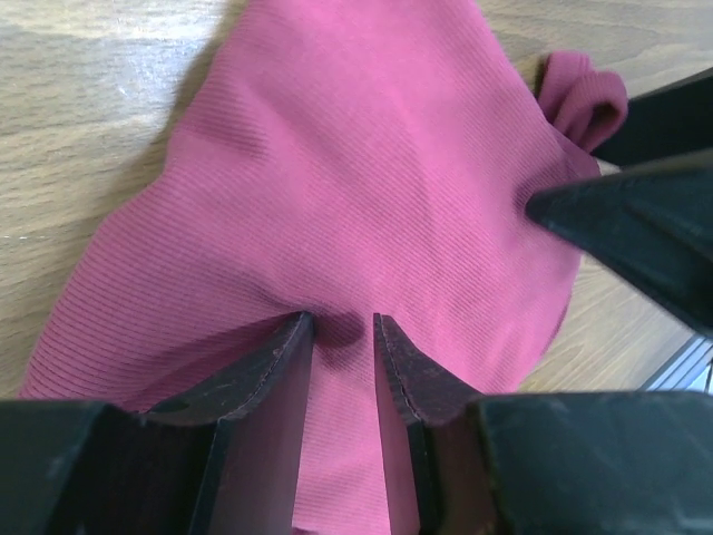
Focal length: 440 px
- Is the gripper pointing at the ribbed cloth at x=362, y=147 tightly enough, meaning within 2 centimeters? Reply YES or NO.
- NO
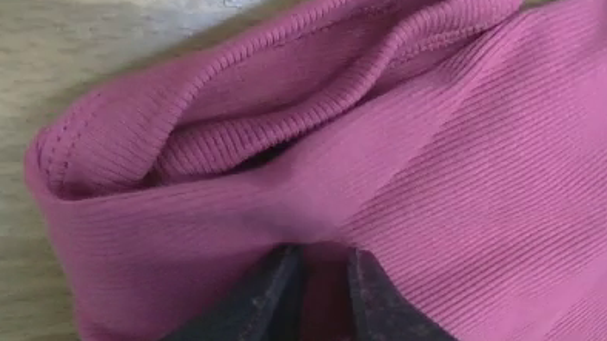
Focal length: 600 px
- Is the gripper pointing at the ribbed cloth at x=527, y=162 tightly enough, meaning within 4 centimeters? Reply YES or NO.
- NO
